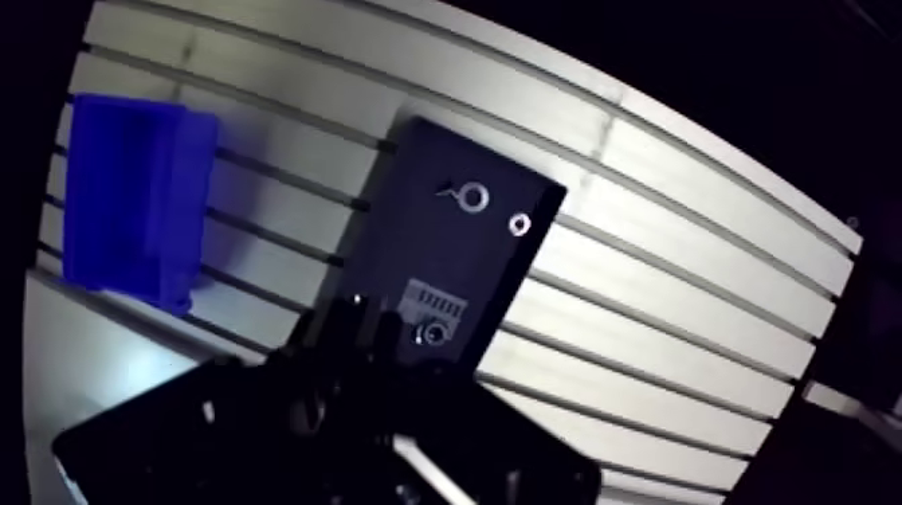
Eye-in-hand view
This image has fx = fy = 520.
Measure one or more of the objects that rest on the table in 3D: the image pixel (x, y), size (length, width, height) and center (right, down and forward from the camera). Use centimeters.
- blue plastic bin: [138, 173], [16.1, 11.1, 7.7], [-24.7, -4.1, 35.1] cm

